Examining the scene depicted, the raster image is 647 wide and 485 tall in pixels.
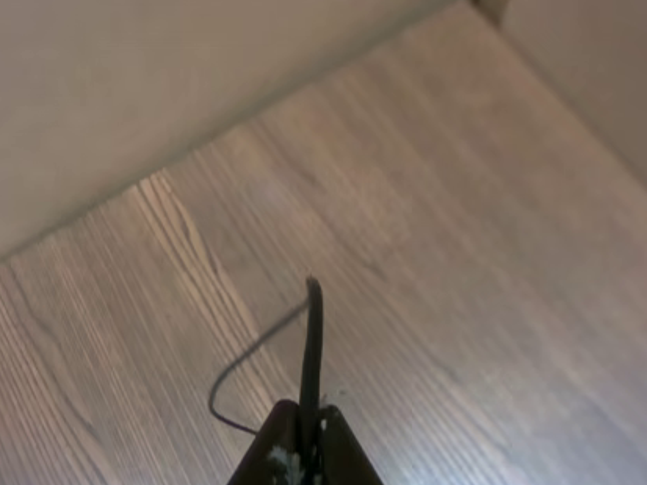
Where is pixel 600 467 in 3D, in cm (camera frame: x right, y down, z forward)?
(22.1, 17.9, 40.4)

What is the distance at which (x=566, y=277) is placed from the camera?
45.5 cm

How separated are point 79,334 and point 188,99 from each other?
23.4 cm

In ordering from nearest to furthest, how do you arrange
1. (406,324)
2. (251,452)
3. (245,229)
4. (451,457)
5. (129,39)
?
(251,452), (129,39), (451,457), (406,324), (245,229)

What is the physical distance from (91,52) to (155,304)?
218mm

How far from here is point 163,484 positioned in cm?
41.1

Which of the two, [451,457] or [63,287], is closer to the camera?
[451,457]

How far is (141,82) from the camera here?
40.7cm

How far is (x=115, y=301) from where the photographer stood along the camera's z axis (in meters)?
0.463

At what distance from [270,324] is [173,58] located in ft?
0.776

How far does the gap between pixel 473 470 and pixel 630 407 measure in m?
0.140

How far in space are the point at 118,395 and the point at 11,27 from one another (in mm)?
294

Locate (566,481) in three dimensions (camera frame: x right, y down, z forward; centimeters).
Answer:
(19.2, 18.9, 40.1)

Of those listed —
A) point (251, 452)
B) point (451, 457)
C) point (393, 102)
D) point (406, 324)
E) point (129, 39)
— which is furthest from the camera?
point (393, 102)

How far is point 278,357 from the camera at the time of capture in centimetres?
44.1

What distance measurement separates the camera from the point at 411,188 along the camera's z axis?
1.606ft

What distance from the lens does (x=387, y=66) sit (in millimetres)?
537

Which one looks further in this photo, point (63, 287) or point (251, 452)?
point (63, 287)

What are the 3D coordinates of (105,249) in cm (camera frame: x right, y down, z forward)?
(-20.8, 0.7, 48.0)

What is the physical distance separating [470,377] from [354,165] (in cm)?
22.3

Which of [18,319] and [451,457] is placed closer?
[451,457]

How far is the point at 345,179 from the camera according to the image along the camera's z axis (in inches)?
19.50

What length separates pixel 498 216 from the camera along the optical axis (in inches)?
18.79
